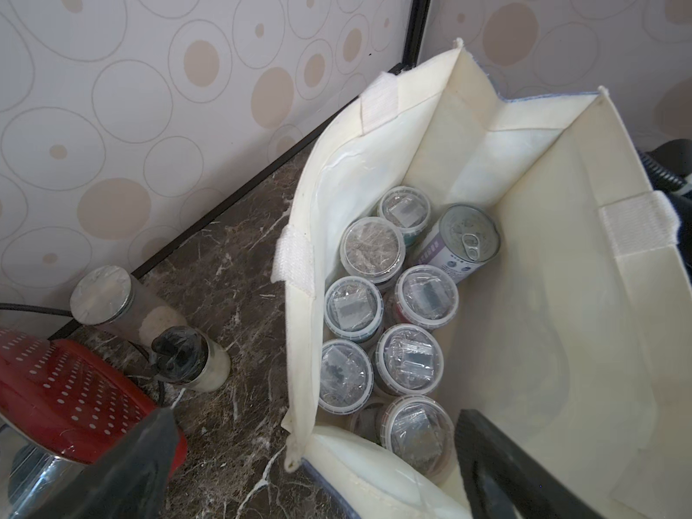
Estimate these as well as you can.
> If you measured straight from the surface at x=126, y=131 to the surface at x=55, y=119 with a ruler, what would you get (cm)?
8.0
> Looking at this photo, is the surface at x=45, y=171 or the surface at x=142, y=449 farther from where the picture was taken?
surface at x=45, y=171
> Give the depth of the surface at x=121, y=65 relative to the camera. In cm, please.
33.6
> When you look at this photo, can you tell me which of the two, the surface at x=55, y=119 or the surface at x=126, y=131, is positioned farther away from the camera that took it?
surface at x=126, y=131
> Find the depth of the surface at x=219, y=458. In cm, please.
37.0
